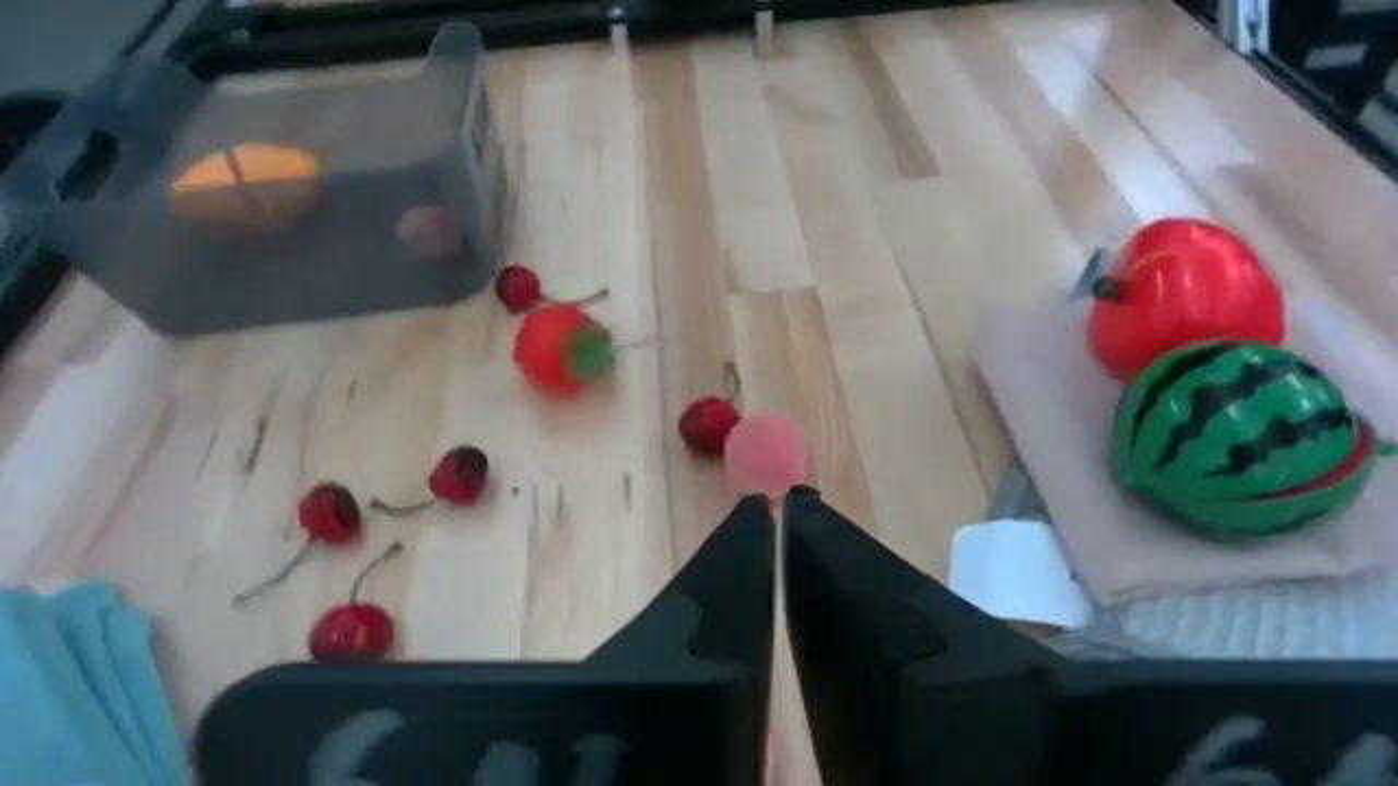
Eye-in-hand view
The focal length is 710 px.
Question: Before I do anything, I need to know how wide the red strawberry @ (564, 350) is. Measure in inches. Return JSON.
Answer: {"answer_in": 1.5}

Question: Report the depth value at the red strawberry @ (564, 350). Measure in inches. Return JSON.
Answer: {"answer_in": 11.8}

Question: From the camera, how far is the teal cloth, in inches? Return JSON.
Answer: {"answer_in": 8.5}

